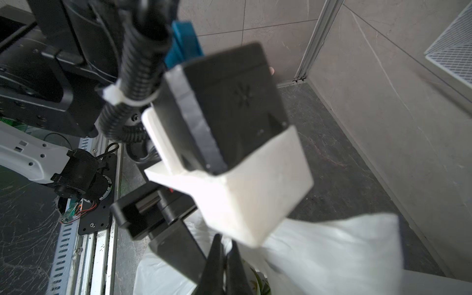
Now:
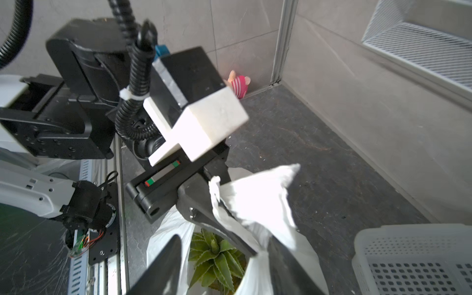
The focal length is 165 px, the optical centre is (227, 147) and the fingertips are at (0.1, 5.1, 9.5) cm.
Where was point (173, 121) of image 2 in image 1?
[189, 166]
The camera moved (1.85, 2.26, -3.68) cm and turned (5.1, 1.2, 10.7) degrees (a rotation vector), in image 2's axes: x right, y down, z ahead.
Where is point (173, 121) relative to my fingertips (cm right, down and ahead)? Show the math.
Same point in image 1: (189, 166)
Lens distortion: small
Corrected for the turn = (189, 166) rotated by (-5.1, -1.2, -10.7) degrees = (190, 188)
Parallax in y = 188 - 121 = 67 px
Pixels from centre = 188 - 147 = 41 px
Depth = (focal length * move down - pixels from centre * move ahead) / parallax = (165 * 2.26 - 41 * (-3.68)) / 67 = (372.9 - (-150.88)) / 67 = 523.78 / 67 = 7.8 cm
Right of the camera = (x - centre x) * depth / focal length = (173 - 227) * 7.8 / 165 = -2.6 cm
Down from the camera = (y - centre y) * depth / focal length = (121 - 147) * 7.8 / 165 = -1.2 cm
Offset = (right, down, depth) - fingertips = (-2.6, -1.2, 7.8) - (0.1, 5.1, 9.5) = (-2.7, -6.3, -1.7) cm
Between the fingers? no
